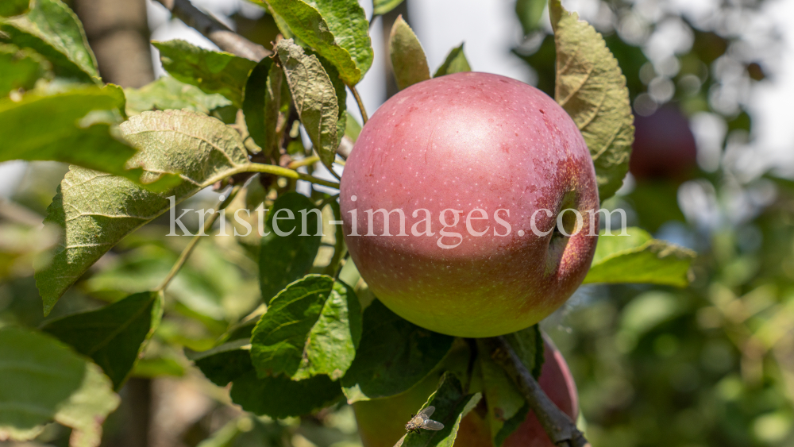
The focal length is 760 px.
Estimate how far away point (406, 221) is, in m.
0.20
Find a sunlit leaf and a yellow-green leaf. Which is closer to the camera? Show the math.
Sunlit leaf: pixel (131, 202), depth ≈ 19.9 cm
Yellow-green leaf: pixel (406, 55), depth ≈ 23.1 cm
Compare the depths: 19.9 < 23.1
Closer to the camera: sunlit leaf
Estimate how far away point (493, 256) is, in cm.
19.3
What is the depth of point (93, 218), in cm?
19.7
